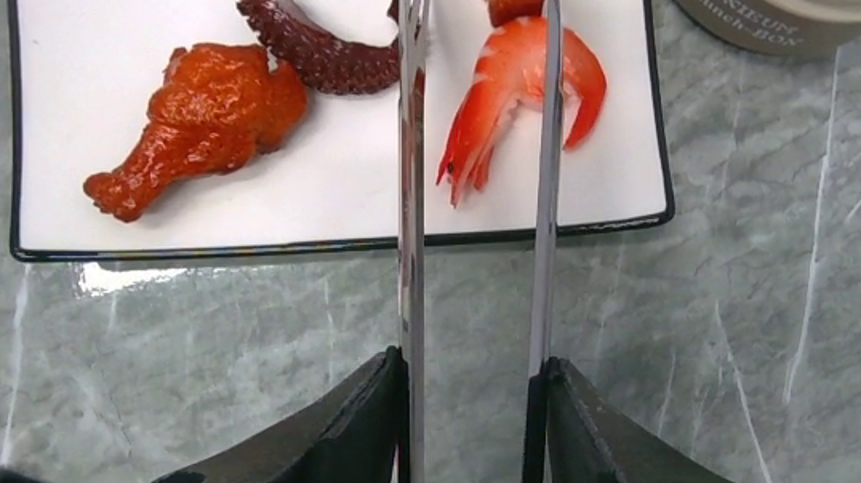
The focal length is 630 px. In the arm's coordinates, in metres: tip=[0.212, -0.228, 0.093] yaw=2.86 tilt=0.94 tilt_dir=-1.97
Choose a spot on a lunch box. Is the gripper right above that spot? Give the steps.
Lunch box: pixel (757, 11)
Spot straight below the gripper: (448, 354)
Error right in the picture ≈ 0.102 m
Error up in the picture ≈ 0.120 m
Picture right, in the arm's axes = (cos(yaw), sin(yaw)) = (cos(2.86), sin(2.86)) = (-0.961, 0.278)
Picture up, in the arm's axes = (-sin(yaw), cos(yaw)) = (-0.278, -0.961)
Move = error right · picture right + error up · picture up = 0.102 · (-0.961, 0.278) + 0.120 · (-0.278, -0.961) = (-0.131, -0.087) m
Goal = tip + move = (0.212, -0.228) + (-0.131, -0.087) = (0.081, -0.315) m
Length of the move = √((-0.131)² + (-0.087)²) = 0.157 m
Lined up (within 0.02 m)? 0.157 ≥ 0.02, so no
